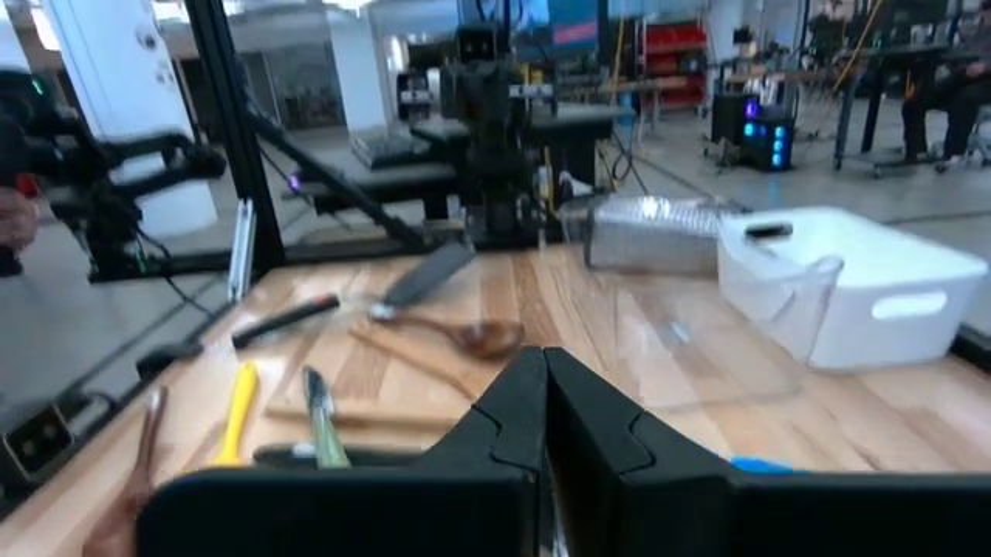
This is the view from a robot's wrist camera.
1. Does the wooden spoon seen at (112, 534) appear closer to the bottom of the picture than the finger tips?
Yes.
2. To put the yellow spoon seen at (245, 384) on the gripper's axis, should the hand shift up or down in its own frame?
Down.
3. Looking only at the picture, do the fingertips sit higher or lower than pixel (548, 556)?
Higher.
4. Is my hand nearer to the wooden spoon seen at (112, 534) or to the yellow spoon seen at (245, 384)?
wooden spoon
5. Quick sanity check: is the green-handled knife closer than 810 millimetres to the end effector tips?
Yes.
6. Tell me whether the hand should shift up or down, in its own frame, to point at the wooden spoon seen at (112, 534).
Down.
